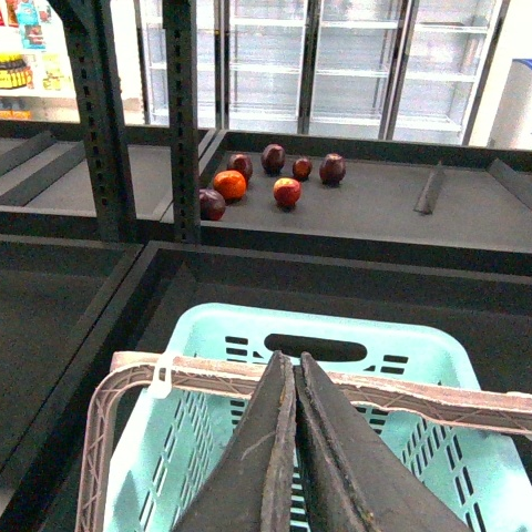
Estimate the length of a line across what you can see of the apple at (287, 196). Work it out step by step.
Actual size: about 8.5 cm
Opposite edges: (287, 177), (287, 207)
Size in the image = 207 - 177 = 30 px
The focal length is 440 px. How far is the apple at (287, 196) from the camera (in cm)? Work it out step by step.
Depth = focal length * actual size / size in the image = 440 * 8.5 / 30 = 124.7 cm
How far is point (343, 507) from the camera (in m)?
0.065
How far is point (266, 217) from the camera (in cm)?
118.2
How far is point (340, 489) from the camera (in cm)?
6.6
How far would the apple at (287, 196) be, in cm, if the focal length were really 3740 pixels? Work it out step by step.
Depth = focal length * actual size / size in the image = 3740 * 8.5 / 30 = 1059.7 cm
